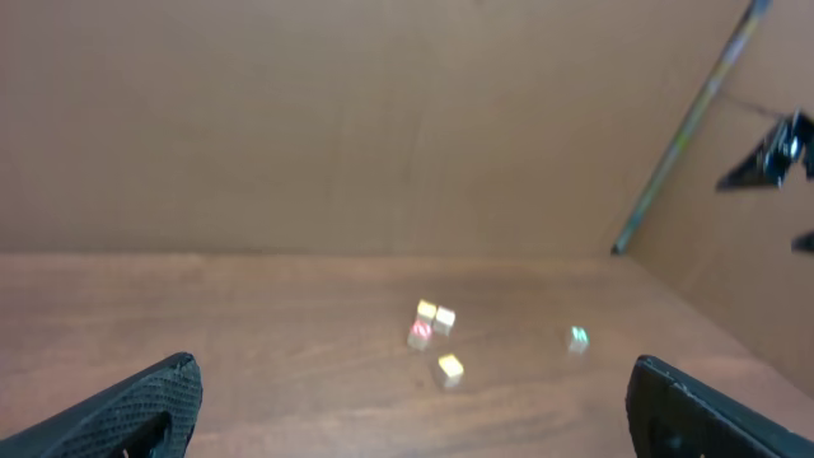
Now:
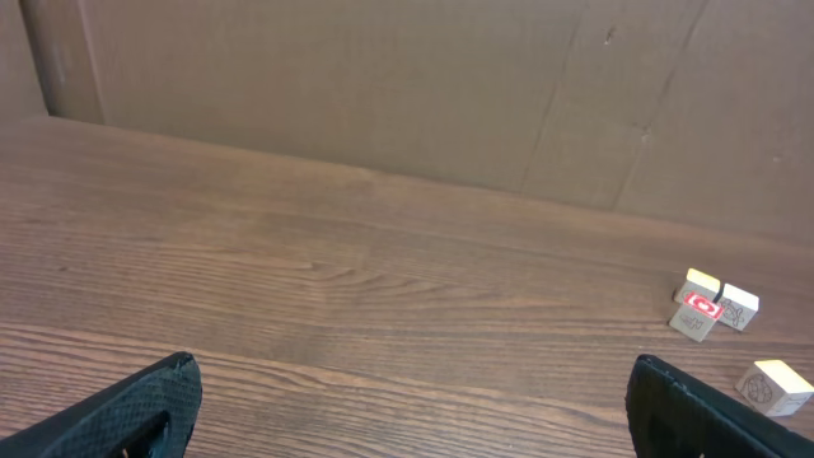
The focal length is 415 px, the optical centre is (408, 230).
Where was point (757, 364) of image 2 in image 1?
[439, 360]
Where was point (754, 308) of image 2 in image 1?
[451, 322]
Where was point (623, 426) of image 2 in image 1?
[372, 418]
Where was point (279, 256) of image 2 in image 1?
[137, 358]
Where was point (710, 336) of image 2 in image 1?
[429, 345]
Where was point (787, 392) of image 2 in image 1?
[449, 376]
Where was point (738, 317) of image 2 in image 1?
[444, 328]
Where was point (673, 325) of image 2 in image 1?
[409, 343]
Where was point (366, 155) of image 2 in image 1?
[194, 241]
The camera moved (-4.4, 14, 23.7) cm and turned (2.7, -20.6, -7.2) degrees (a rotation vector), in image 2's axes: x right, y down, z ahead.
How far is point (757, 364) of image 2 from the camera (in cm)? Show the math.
Same point in image 1: (439, 360)
Lens distortion: small
With the camera's turn undone = (439, 360) rotated by (-2.7, 20.6, 7.2) degrees = (581, 408)
Parallax in x = 581 - 757 = -176 px
Pixels from centre = 581 - 408 = 173 px
Depth = (focal length * move right - pixels from centre * move ahead) / parallax = (415 * (-4.4) - 173 * 23.7) / (-176) = (-1826 - 4100.1) / (-176) = -5926.1 / (-176) = 33.7 cm
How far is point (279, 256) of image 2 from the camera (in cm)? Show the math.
Same point in image 1: (137, 358)
Lens distortion: small
With the camera's turn undone = (137, 358) rotated by (-2.7, 20.6, 7.2) degrees = (301, 337)
Parallax in y = 337 - 256 = 81 px
Pixels from centre = 337 - 230 = 107 px
Depth = (focal length * move down - pixels from centre * move ahead) / parallax = (415 * 14 - 107 * 23.7) / 81 = (5810 - 2535.9) / 81 = 3274.1 / 81 = 40.4 cm
